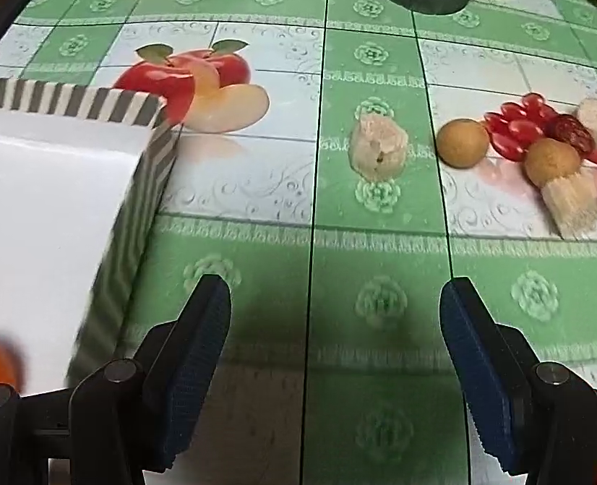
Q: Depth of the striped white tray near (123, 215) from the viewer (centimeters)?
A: About 14.3 centimeters.
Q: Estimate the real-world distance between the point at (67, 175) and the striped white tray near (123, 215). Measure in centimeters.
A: About 6.9 centimeters.
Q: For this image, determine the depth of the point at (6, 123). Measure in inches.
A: About 7.3 inches.
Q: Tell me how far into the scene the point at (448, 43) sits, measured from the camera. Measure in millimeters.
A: About 251 millimeters.
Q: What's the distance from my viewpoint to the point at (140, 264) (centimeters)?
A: About 17.7 centimeters.
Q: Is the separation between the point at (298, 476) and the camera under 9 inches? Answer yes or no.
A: Yes.
